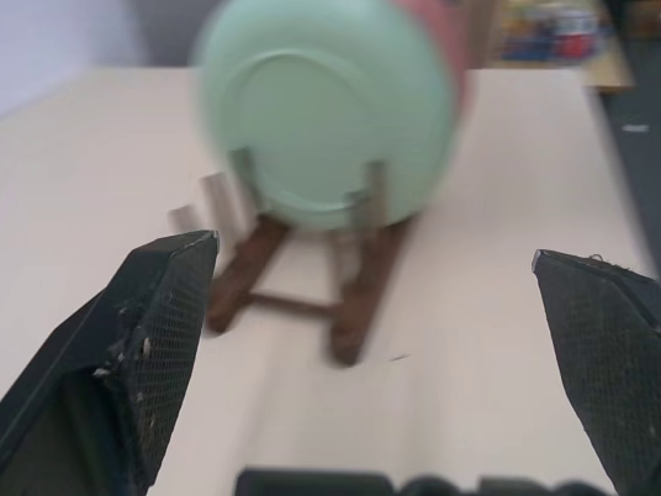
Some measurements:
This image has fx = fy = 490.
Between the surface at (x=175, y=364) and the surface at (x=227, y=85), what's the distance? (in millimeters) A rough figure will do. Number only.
254
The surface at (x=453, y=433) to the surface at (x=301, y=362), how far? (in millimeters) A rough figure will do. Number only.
99
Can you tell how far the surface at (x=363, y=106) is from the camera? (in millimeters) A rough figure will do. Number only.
281
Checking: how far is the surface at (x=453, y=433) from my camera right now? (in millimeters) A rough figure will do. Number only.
255
